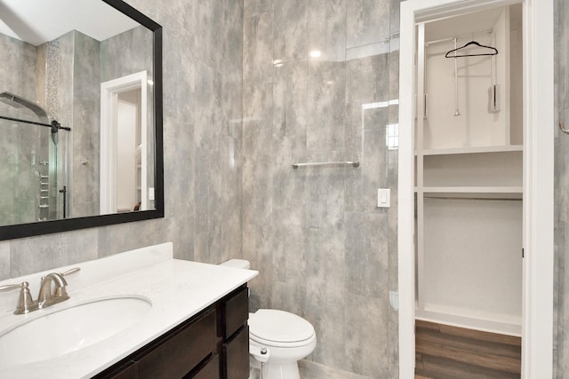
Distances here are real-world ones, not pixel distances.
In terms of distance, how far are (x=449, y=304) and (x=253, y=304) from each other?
1.85 metres

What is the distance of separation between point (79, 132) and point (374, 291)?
173cm

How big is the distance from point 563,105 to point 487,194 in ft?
4.26

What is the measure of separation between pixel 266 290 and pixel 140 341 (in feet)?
4.68

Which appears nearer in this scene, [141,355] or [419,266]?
[141,355]

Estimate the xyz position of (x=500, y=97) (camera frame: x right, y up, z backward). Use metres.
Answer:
(1.88, 0.80, -2.38)

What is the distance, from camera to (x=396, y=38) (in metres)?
1.64

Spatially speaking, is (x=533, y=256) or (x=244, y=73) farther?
(x=244, y=73)

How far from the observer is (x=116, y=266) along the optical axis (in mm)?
1157

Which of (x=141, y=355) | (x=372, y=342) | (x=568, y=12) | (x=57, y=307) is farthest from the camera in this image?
(x=372, y=342)

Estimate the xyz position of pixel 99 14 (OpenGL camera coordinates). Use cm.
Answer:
(-78, 74, -115)

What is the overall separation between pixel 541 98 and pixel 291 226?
5.04 feet

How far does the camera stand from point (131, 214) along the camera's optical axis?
4.13 ft

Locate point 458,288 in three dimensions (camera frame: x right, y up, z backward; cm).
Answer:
(162, -92, -255)

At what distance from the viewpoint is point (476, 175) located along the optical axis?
2504 mm

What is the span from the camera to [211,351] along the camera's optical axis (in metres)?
0.96

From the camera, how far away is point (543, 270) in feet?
4.42

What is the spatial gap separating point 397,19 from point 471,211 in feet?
6.01

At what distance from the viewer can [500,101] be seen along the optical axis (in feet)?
7.80

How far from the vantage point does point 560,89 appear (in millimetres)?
1304

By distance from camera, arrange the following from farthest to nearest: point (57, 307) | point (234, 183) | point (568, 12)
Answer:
point (234, 183)
point (568, 12)
point (57, 307)

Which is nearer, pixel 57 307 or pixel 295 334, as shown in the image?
pixel 57 307

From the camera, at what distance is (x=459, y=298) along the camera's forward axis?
8.33ft
